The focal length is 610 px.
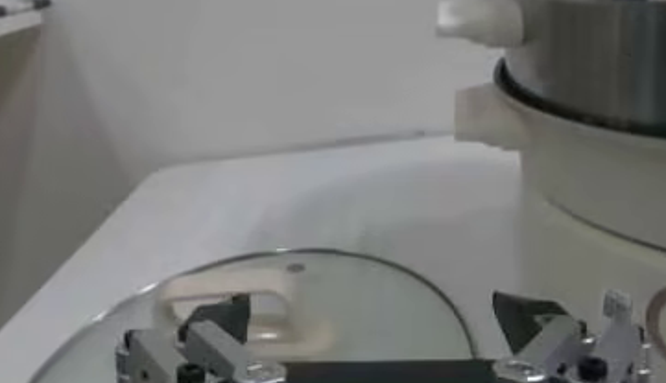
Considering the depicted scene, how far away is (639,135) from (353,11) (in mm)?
476

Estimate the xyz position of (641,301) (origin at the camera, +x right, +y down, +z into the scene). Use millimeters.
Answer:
(147, 52, 291)

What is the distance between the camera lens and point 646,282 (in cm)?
28.5

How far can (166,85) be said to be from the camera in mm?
739

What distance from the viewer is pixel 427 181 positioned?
612 millimetres

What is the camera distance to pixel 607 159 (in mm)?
278

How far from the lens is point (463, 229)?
1.670 ft

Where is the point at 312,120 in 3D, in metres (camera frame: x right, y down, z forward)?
(-0.025, -0.087, 0.740)

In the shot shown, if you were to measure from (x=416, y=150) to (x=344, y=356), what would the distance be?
35.4 centimetres

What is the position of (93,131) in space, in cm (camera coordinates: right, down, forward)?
(-30.6, -7.7, 77.3)

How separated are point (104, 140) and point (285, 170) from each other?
252 mm

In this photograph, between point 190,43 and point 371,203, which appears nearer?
point 371,203

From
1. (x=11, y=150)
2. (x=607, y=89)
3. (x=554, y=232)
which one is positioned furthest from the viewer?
(x=11, y=150)

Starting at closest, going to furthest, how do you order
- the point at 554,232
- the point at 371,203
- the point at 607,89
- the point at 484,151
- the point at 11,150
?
the point at 607,89 → the point at 554,232 → the point at 371,203 → the point at 484,151 → the point at 11,150

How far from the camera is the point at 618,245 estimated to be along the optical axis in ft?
0.97

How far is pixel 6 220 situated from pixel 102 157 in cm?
18.2

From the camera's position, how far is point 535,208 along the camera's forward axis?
0.35 metres

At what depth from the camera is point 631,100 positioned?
257 mm

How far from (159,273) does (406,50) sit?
37.0 centimetres

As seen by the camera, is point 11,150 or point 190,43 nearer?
point 190,43

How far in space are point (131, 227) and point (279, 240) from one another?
17.7 centimetres

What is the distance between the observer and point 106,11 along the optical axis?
70.9 centimetres

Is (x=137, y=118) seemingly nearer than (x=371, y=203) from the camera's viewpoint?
No
